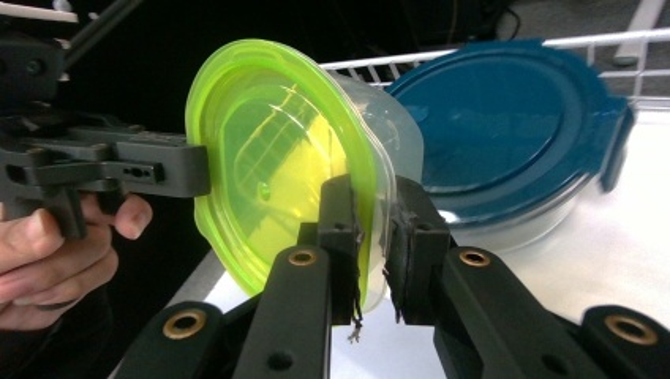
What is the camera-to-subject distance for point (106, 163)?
0.15 meters

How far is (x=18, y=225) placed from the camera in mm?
159

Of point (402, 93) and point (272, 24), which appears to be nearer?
point (402, 93)

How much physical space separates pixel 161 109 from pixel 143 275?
591 millimetres

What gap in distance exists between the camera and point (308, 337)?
5.1cm

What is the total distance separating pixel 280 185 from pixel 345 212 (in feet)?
0.20

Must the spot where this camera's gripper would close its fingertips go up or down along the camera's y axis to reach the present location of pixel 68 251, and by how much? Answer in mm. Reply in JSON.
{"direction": "down", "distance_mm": 27}

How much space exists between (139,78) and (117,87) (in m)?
0.07

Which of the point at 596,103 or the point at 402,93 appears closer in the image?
the point at 596,103

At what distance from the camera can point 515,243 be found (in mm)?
223

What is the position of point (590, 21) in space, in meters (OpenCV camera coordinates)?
(1.018, -0.669, 1.356)

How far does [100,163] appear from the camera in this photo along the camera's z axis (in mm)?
147

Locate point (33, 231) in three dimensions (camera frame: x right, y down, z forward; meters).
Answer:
(-0.137, 0.019, 0.155)

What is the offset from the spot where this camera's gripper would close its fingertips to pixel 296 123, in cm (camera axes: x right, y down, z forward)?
(-2.3, -3.0, 1.1)

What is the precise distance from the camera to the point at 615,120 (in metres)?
0.18

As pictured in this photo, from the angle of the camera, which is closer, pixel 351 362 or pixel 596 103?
pixel 596 103

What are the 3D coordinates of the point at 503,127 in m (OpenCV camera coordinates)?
(0.102, -0.037, 0.206)

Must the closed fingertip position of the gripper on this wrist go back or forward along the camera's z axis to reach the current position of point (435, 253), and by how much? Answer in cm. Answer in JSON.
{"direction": "back", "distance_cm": 3.7}

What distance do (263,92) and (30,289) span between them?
0.16m

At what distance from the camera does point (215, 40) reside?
115.0 cm

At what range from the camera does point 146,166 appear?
0.476 feet

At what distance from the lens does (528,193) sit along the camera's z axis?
0.18 metres

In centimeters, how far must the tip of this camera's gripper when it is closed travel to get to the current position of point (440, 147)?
12.8

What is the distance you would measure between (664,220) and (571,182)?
0.08m

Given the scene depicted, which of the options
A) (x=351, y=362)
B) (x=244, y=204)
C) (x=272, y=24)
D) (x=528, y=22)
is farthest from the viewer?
(x=528, y=22)

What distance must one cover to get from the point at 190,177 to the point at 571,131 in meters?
0.20

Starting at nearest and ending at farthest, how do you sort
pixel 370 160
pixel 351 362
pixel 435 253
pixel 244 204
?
pixel 435 253 < pixel 370 160 < pixel 244 204 < pixel 351 362
